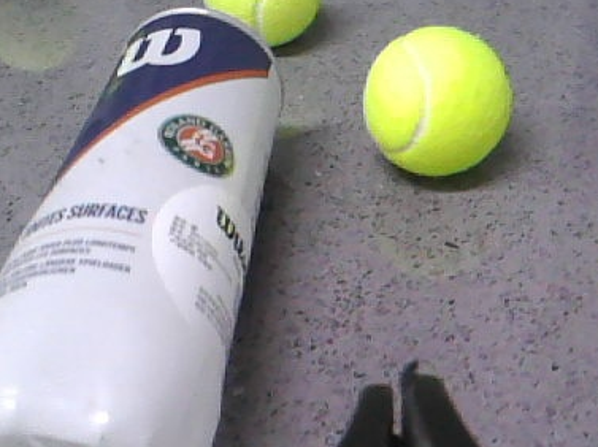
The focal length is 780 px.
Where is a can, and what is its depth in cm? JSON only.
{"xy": [73, 417], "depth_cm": 19.2}
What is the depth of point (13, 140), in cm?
39.9
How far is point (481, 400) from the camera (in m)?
0.269
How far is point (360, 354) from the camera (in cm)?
28.6
